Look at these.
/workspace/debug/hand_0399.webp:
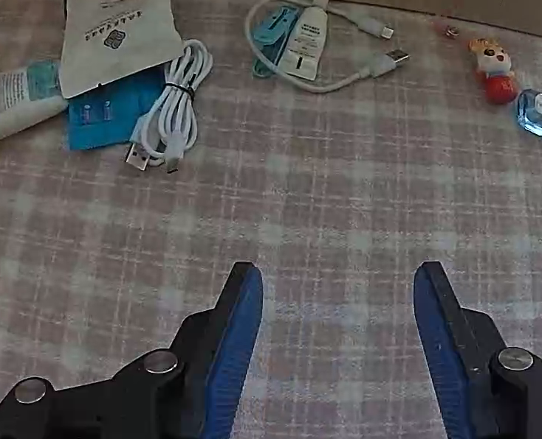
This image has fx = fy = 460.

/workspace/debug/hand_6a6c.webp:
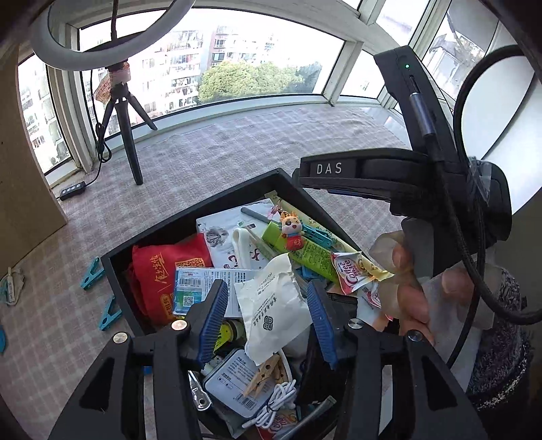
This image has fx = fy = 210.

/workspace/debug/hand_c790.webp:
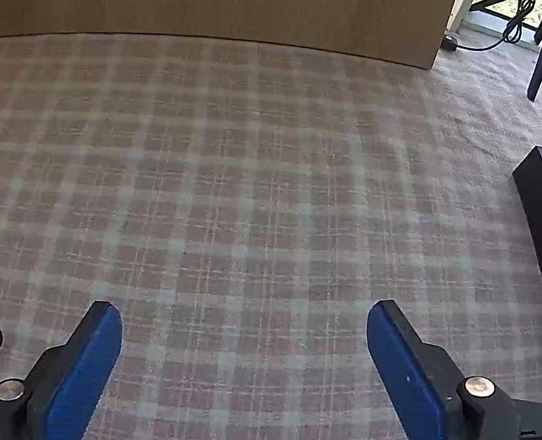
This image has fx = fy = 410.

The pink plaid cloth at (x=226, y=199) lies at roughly 30 cm from the camera.
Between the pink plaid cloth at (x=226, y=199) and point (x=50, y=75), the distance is 23 cm.
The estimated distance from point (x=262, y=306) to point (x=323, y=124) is 18 cm.
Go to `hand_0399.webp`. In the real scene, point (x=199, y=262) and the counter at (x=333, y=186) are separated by 8 cm, point to point.
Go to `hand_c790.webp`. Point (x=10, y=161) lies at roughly 29 cm from the camera.
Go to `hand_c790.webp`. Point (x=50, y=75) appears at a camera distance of 34 cm.
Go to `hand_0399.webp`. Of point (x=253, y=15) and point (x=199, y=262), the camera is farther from point (x=253, y=15).
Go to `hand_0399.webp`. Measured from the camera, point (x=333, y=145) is 24 cm away.
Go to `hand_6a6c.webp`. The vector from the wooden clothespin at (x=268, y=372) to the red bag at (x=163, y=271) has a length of 16 cm.
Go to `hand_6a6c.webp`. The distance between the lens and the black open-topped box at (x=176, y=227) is 26 cm.
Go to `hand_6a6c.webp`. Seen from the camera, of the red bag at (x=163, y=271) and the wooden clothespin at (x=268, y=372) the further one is the red bag.
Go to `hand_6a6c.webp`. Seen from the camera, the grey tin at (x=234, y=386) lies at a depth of 17 cm.
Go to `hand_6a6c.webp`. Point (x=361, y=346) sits 6 cm from the camera.
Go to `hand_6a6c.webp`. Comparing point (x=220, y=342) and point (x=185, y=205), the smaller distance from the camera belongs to point (x=220, y=342).
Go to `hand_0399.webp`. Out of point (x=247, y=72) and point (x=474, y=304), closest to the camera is point (x=474, y=304).
